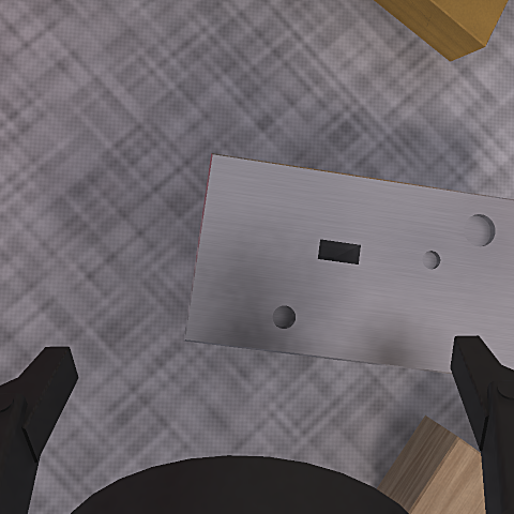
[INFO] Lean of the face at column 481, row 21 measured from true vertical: 72°
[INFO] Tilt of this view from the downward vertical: 4°
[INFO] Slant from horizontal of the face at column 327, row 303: 0°
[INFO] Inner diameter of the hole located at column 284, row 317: 0.006 meters
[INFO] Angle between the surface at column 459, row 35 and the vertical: 0°
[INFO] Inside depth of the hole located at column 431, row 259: 0.003 meters
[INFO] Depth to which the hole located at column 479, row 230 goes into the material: 0.003 meters
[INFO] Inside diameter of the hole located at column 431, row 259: 0.005 meters
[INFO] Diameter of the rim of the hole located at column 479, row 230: 0.010 meters
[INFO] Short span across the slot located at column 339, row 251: 0.006 meters
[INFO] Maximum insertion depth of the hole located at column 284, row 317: 0.013 meters
